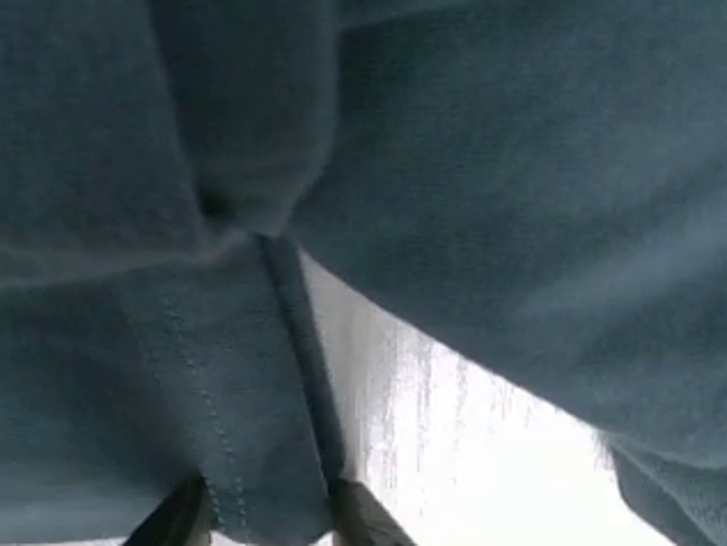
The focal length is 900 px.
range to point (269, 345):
11.5 cm.
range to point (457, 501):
14.8 cm.
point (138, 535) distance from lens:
10.9 cm.
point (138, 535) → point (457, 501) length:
5.9 cm.
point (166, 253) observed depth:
8.4 cm.
